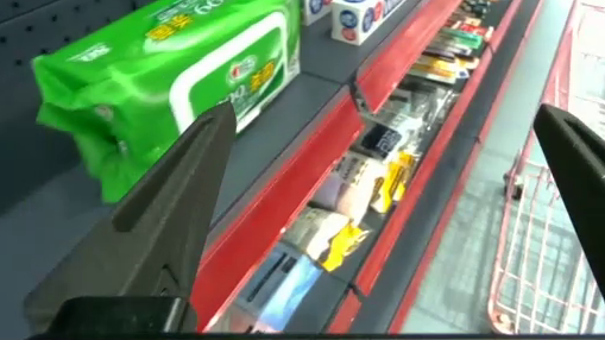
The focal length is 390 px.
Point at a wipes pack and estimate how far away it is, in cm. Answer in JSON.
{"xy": [174, 67], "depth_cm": 23.8}
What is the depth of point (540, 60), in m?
2.002
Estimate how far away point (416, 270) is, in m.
1.093
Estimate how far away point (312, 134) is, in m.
0.329
